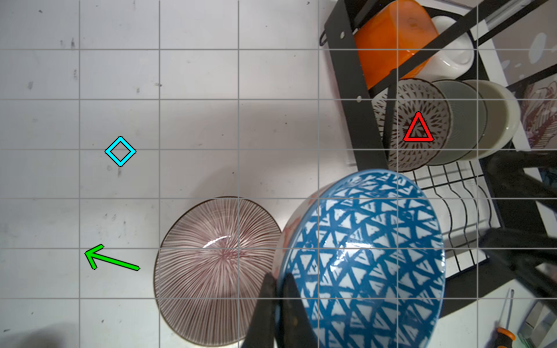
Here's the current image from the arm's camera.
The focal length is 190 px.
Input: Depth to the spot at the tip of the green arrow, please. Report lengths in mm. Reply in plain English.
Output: I'd estimate 193mm.
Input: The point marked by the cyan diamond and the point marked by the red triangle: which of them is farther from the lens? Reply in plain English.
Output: The point marked by the red triangle is the more distant one.
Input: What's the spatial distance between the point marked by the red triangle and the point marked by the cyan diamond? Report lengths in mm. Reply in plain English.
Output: approx 381mm
